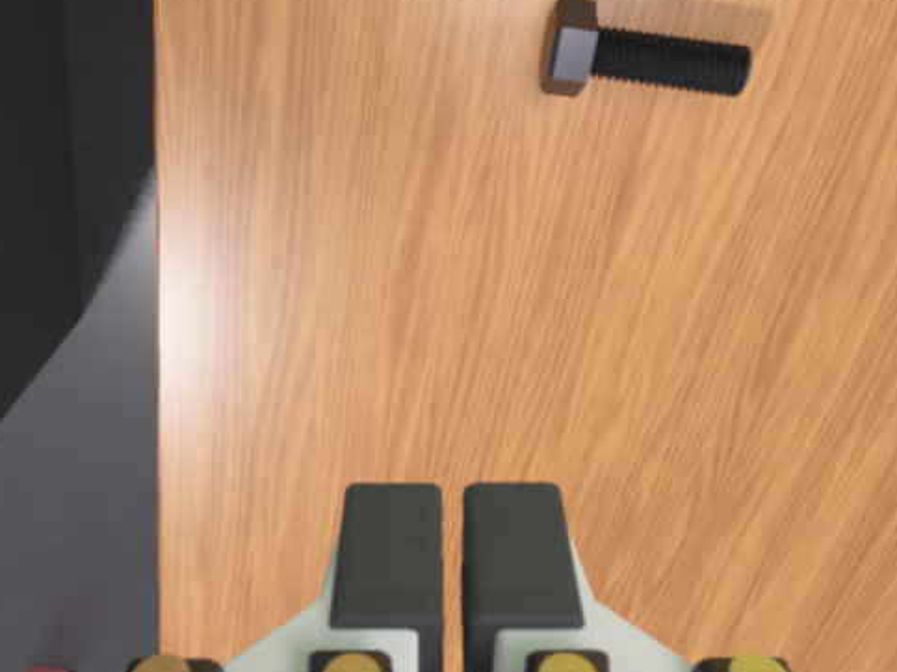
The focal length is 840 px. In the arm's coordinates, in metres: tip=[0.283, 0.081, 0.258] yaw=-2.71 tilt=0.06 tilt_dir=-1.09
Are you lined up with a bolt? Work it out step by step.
Bolt: pixel (634, 56)
Where the gripper would land: (438, 54)
Error right in the picture ≈ 0.074 m
Error up in the picture ≈ 0.005 m
Picture right, in the arm's axes = (cos(yaw), sin(yaw)) = (cos(-2.71), sin(-2.71)) = (-0.908, -0.418)
Picture up, in the arm's axes = (-sin(yaw), cos(yaw)) = (0.418, -0.908)
Move = error right · picture right + error up · picture up = 0.074 · (-0.908, -0.418) + 0.005 · (0.418, -0.908) = (-0.065, -0.035) m
New position = tip + move = (0.283, 0.081) + (-0.065, -0.035) = (0.218, 0.046) m
Distance to move = √((-0.065)² + (-0.035)²) = 0.074 m
Lined up (within 0.02 m)? 0.074 ≥ 0.02, so no
